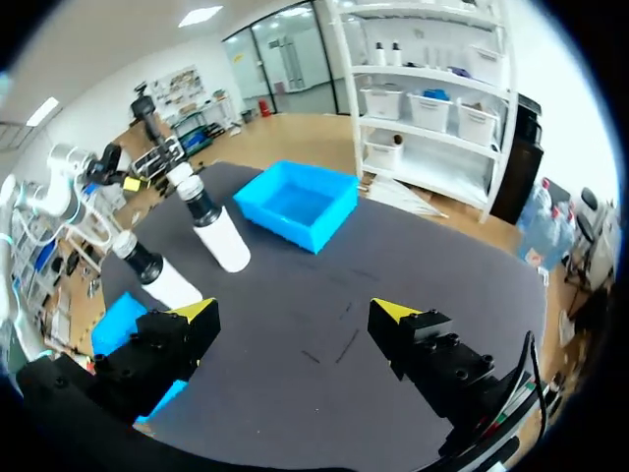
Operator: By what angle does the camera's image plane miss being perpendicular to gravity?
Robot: 43°.
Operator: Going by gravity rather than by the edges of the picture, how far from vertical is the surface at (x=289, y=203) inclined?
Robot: 88°.
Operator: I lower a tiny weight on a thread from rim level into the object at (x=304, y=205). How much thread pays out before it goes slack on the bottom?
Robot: 6.9 centimetres.
